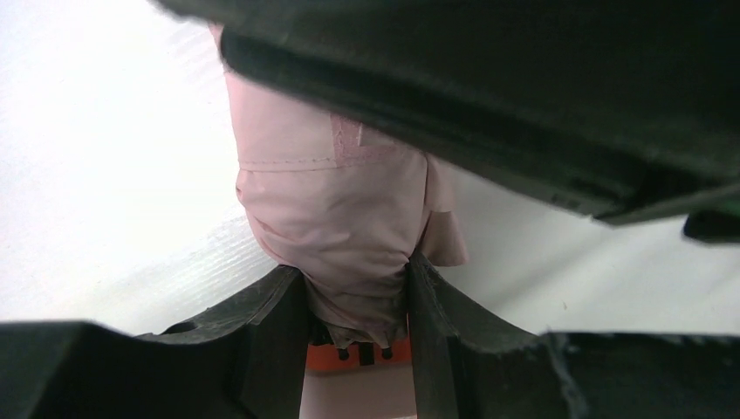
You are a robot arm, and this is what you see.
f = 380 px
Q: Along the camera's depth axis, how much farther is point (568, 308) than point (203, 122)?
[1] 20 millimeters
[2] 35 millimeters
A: 1
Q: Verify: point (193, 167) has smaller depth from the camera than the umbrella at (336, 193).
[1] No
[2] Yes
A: 1
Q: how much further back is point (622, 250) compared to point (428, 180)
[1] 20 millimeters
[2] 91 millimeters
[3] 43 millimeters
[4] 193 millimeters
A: 3
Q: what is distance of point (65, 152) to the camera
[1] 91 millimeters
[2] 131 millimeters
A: 2
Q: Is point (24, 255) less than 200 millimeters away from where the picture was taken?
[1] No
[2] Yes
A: 2
